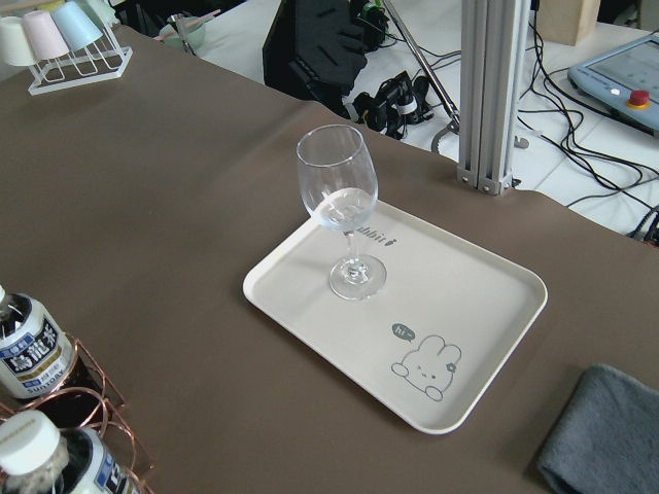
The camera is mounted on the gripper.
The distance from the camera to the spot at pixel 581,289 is 52.0 centimeters.
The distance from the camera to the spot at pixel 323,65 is 93.3 centimeters.
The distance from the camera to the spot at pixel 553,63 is 101.6 centimeters.
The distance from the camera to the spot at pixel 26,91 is 114.5 centimeters.
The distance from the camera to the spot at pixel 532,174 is 80.2 centimeters.
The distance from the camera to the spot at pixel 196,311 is 59.4 centimeters.
